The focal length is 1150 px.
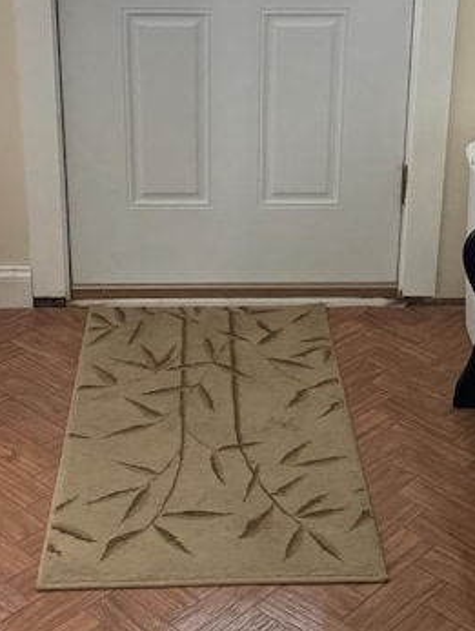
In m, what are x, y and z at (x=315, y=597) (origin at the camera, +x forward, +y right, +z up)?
(2.14, 0.14, -0.51)

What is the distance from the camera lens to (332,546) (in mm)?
2256

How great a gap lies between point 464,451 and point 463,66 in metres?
0.99

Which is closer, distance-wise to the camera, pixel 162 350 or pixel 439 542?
pixel 439 542

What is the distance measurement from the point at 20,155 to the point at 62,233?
0.78 feet

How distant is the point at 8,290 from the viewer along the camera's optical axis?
3.12 m

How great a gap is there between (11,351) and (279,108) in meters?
0.93

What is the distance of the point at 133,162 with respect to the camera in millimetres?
3003

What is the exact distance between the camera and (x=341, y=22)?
2.85 meters

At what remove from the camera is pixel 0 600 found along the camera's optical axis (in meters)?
2.13

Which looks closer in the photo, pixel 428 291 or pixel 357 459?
pixel 357 459

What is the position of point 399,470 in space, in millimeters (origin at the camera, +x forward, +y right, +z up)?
(2485, 346, -326)

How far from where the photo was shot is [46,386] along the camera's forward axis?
2787 mm

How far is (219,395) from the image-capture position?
8.93 feet

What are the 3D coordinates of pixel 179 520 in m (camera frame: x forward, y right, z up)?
(2.32, -0.11, -0.40)

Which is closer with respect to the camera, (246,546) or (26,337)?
(246,546)

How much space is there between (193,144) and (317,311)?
1.85ft

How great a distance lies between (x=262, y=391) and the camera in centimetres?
274

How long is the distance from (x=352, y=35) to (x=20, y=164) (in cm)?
92

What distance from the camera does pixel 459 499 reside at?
7.86ft

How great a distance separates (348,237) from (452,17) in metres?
0.66
